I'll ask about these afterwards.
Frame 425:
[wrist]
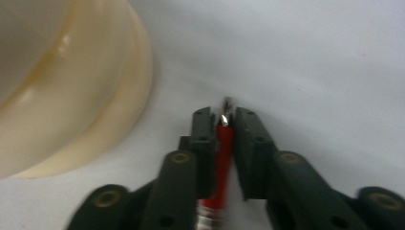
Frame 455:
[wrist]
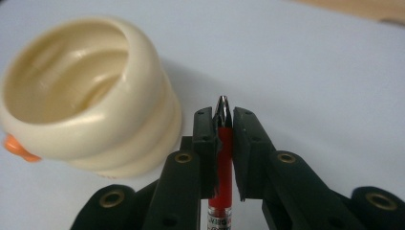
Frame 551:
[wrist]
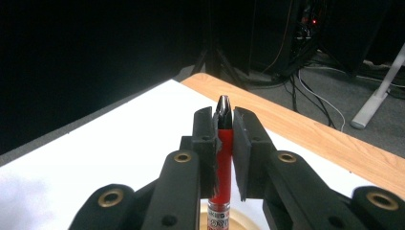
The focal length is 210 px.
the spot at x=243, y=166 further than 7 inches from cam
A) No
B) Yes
A
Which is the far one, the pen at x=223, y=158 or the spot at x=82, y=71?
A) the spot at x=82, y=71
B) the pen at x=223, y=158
A
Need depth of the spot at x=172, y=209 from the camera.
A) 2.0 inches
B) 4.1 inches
A
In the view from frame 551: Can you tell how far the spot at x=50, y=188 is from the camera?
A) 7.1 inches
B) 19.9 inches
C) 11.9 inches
C
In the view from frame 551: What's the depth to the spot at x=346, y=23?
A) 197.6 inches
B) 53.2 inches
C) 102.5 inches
B
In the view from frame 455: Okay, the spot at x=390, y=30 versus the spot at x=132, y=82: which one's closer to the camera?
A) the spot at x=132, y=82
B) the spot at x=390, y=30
A
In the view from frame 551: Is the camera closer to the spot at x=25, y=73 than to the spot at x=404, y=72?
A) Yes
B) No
A
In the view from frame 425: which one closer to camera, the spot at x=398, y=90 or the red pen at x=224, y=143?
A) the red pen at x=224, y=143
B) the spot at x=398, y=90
A
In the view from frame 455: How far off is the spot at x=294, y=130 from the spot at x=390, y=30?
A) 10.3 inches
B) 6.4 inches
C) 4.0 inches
B
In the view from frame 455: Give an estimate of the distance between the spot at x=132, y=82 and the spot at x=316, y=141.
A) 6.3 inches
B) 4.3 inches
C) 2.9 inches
A
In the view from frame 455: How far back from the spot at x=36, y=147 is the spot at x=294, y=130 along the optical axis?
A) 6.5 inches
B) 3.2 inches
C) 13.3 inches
B
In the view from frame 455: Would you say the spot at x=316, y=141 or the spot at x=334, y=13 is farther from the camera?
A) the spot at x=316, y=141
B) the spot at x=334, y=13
B
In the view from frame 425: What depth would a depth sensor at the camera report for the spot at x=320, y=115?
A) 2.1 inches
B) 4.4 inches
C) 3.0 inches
B
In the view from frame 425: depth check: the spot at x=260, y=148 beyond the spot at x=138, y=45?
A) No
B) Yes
A
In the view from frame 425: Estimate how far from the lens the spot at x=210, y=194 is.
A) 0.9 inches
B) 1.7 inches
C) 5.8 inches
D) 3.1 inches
D
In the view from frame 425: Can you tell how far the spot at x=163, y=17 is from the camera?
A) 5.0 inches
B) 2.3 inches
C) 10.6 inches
A
